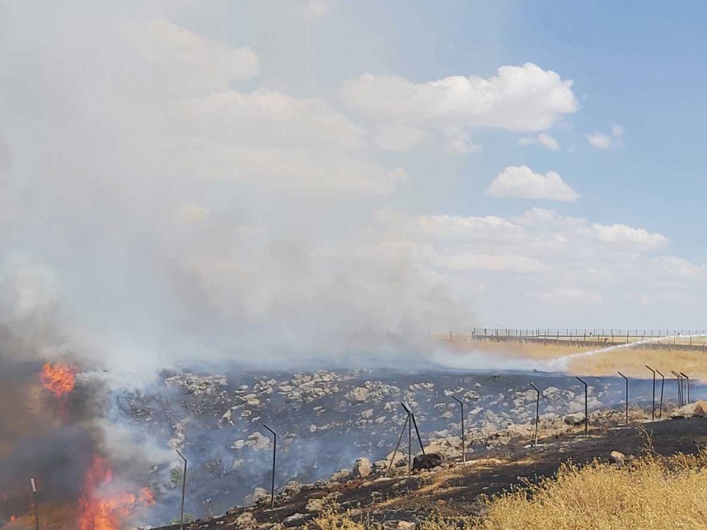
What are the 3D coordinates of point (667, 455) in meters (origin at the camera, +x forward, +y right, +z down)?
(15.63, 7.51, 4.57)

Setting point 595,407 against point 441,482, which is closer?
point 441,482

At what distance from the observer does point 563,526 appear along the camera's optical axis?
336 inches

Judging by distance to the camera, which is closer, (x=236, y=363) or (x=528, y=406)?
(x=528, y=406)

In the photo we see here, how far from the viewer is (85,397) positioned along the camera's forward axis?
1227 inches

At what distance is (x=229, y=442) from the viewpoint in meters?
28.0

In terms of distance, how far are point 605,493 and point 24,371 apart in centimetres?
2962

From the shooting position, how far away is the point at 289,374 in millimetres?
40722

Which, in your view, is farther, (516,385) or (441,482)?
(516,385)

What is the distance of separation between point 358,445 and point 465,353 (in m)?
41.0

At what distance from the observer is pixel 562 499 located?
1073cm

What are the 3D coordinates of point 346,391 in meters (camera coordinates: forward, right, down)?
(35.23, -0.32, 6.67)

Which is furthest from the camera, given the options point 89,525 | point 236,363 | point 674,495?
point 236,363

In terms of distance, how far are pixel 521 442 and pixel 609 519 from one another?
12462mm

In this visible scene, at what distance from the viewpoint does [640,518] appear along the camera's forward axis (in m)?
8.64

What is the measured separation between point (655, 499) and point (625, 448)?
829 cm

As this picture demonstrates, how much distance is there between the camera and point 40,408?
2903 cm

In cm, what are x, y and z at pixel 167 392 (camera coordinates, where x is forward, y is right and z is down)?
(3465, -938, 650)

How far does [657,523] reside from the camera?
27.7 ft

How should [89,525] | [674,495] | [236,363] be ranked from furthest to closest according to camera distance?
[236,363] → [89,525] → [674,495]

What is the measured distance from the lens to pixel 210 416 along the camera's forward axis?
1242 inches

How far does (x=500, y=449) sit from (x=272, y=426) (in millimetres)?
12496

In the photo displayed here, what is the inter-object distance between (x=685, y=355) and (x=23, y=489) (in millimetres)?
51236
